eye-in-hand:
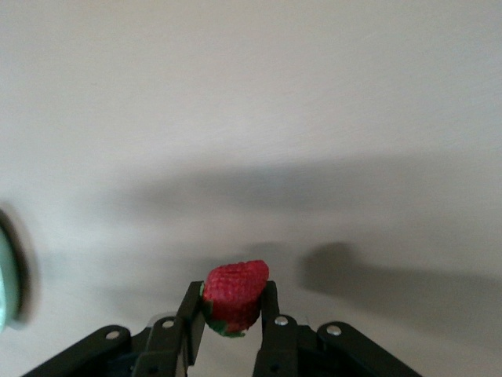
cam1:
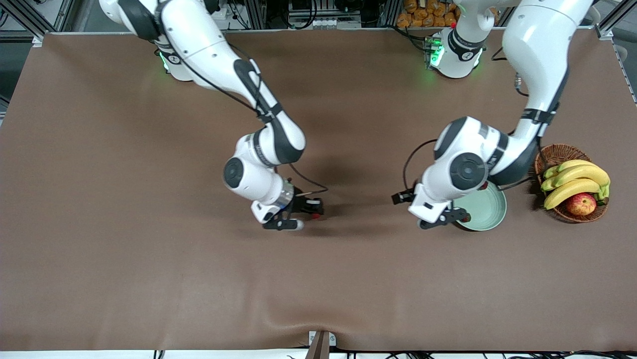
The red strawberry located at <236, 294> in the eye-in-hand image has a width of 0.028 m.
